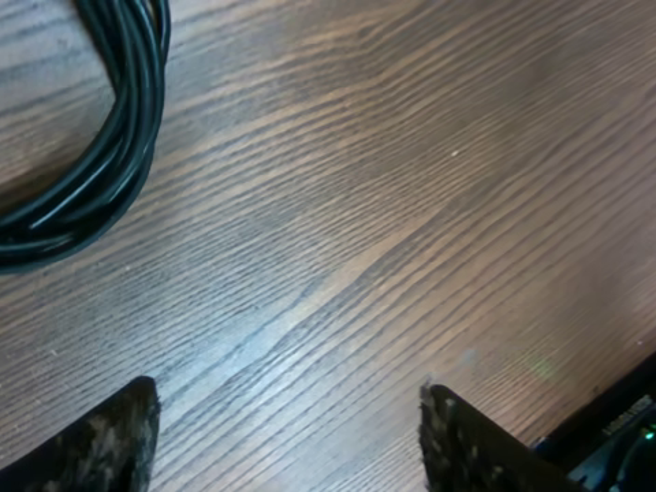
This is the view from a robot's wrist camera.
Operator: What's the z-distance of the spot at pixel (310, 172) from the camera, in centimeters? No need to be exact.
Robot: 19
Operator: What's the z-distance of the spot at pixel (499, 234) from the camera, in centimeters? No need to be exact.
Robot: 25
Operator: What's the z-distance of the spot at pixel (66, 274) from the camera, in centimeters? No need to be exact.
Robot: 16
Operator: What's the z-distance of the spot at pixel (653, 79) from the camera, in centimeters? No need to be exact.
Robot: 27
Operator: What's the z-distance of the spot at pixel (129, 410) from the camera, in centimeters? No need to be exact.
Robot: 8
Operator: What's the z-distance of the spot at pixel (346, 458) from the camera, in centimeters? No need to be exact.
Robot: 24
